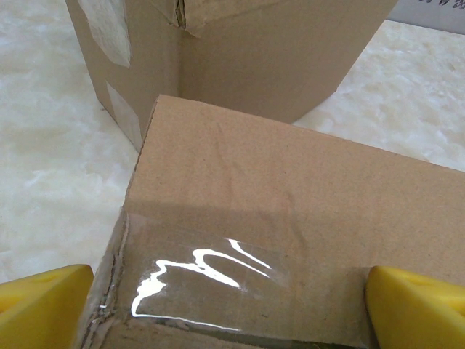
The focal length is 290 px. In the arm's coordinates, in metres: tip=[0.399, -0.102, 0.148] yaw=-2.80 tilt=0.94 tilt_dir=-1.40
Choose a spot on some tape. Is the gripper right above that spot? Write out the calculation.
Tape: at (105, 14)
Going straight down, the gripper lands at: (230, 281)
Error right in the picture ≈ -0.064 m
Error up in the picture ≈ 0.127 m
Picture right, in the arm's axes = (cos(yaw), sin(yaw)) = (cos(-2.80), sin(-2.80)) = (-0.942, -0.335)
Picture up, in the arm's axes = (-sin(yaw), cos(yaw)) = (0.335, -0.942)
Move = error right × picture right + error up × picture up = -0.064 × (-0.942, -0.335) + 0.127 × (0.335, -0.942) = (0.103, -0.098) m
New position = tip + move = (0.399, -0.102) + (0.103, -0.098) = (0.502, -0.200) m
Length of the move = √(0.103² + (-0.098)²) = 0.142 m
Lined up (within 0.02 m)? 0.142 ≥ 0.02, so no
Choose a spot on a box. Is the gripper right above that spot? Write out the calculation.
Box: at (269, 58)
Going straight down, the gripper lands at: (230, 281)
Error right in the picture ≈ 0.023 m
Error up in the picture ≈ 0.118 m
Picture right, in the arm's axes = (cos(yaw), sin(yaw)) = (cos(-2.80), sin(-2.80)) = (-0.942, -0.335)
Picture up, in the arm's axes = (-sin(yaw), cos(yaw)) = (0.335, -0.942)
Move = error right × picture right + error up × picture up = 0.023 × (-0.942, -0.335) + 0.118 × (0.335, -0.942) = (0.018, -0.119) m
New position = tip + move = (0.399, -0.102) + (0.018, -0.119) = (0.417, -0.221) m
Length of the move = √(0.018² + (-0.119)²) = 0.120 m
Lined up (within 0.02 m)? 0.120 ≥ 0.02, so no
